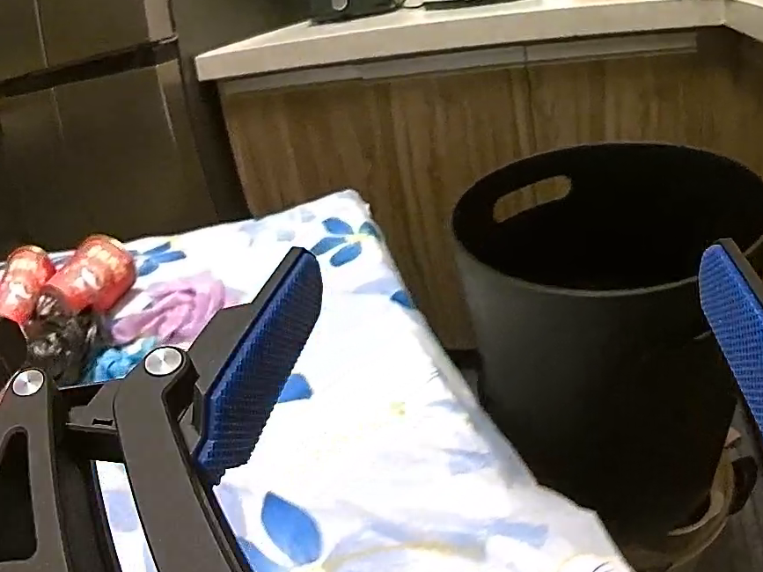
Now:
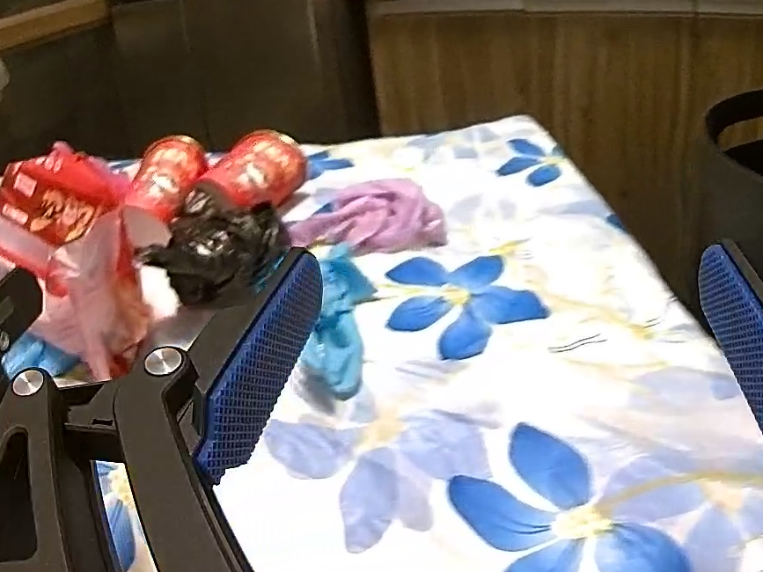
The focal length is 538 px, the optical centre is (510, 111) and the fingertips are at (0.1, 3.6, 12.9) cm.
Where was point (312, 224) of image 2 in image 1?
[135, 320]
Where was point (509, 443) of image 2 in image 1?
[261, 510]
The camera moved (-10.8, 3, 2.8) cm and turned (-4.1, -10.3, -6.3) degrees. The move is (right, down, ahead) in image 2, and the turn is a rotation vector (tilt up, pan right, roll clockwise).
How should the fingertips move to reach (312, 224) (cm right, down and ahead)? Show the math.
Match in image 1: (135, 320)
Lens distortion: too large to triangulate
Depth: about 35.0 cm
Right of the camera: about -13.8 cm
Down from the camera: about 7.9 cm
Offset = (right, down, depth) - fingertips = (-13.8, 7.9, 35.0) - (0.1, 3.6, 12.9) = (-13.9, 4.3, 22.1) cm
Would closing now pinch that exact spot? no
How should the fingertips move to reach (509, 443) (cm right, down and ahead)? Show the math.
Match in image 1: (261, 510)
Lens distortion: too large to triangulate
Depth: about 20.0 cm
Right of the camera: about 0.0 cm
Down from the camera: about 14.4 cm
Offset = (right, down, depth) - fingertips = (0.0, 14.4, 20.0) - (0.1, 3.6, 12.9) = (-0.1, 10.8, 7.1) cm
Would closing now pinch that exact spot? no
